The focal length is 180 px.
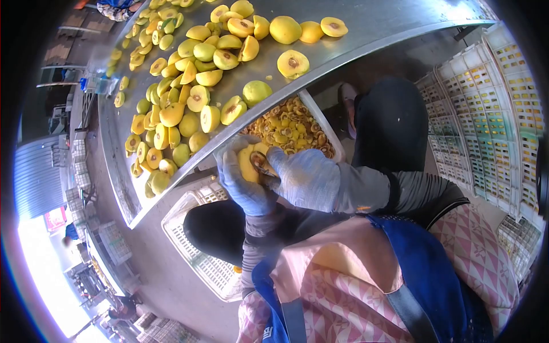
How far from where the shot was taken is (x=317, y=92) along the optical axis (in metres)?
0.684

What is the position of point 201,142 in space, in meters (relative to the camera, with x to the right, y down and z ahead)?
(-0.199, -0.082, 0.393)

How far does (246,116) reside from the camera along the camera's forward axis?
0.327 meters

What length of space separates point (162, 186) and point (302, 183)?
371 mm

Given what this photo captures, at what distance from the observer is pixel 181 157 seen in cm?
41.6

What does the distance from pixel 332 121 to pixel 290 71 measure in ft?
1.487

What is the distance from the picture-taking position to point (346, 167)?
0.808 feet

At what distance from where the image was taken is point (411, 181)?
225 mm

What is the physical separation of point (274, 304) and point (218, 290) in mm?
753

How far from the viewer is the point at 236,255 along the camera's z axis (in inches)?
14.67

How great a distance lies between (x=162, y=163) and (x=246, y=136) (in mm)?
313

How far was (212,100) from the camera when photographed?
1.351ft

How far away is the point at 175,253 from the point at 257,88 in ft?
4.547

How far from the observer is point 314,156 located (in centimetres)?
25.6

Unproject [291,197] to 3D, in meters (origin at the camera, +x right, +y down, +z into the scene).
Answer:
(0.013, 0.031, 0.251)

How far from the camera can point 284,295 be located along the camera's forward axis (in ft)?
0.614

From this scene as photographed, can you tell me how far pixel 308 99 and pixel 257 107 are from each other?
20.2cm

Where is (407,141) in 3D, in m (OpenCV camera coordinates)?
(0.205, -0.057, 0.231)
